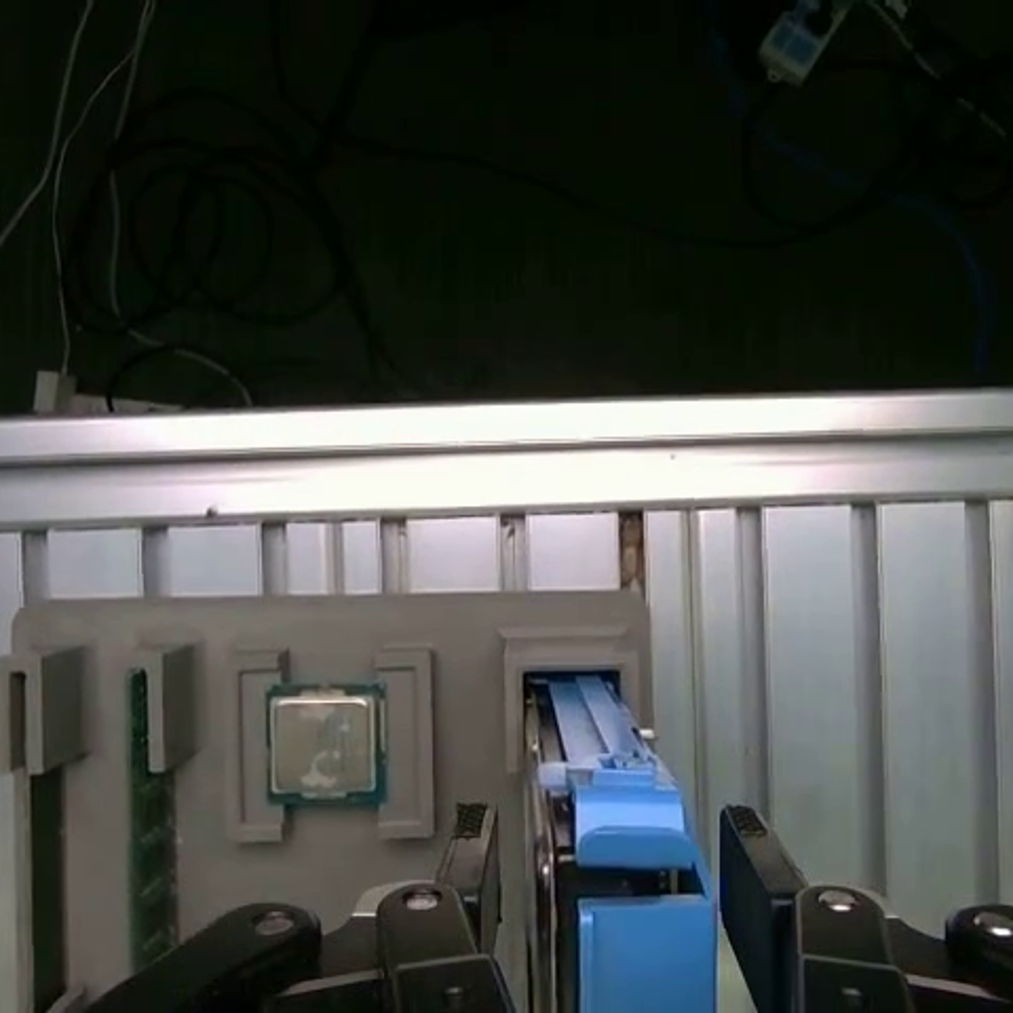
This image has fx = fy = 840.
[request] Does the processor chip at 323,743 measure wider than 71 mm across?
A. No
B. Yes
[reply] A. No
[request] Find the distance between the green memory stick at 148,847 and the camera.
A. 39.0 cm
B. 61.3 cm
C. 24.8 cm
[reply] C. 24.8 cm
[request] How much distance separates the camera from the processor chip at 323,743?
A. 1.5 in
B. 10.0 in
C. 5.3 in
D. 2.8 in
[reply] B. 10.0 in
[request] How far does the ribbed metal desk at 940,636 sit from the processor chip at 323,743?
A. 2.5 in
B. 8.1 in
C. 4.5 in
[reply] B. 8.1 in
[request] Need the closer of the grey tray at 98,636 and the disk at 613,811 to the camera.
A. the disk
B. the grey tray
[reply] A. the disk
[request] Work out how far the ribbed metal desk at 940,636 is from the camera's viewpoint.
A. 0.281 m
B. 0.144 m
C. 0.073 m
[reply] A. 0.281 m
